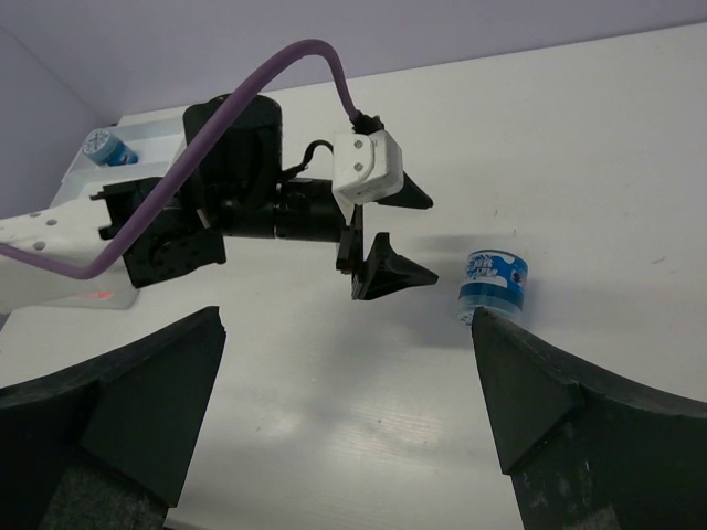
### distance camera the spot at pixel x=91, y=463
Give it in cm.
The camera sees the spot at pixel x=91, y=463 at a depth of 7.8 cm.

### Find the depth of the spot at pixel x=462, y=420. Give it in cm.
The spot at pixel x=462, y=420 has a depth from the camera of 43.6 cm.

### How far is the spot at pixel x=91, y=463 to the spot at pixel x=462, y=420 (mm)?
The segment joining the spot at pixel x=91, y=463 and the spot at pixel x=462, y=420 has a length of 407 mm.

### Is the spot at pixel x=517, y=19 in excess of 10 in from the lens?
yes

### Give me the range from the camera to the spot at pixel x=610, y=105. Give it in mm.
Along the camera's viewing axis, the spot at pixel x=610, y=105 is 558 mm out.

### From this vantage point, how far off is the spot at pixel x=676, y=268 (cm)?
The camera is separated from the spot at pixel x=676, y=268 by 43.8 cm.

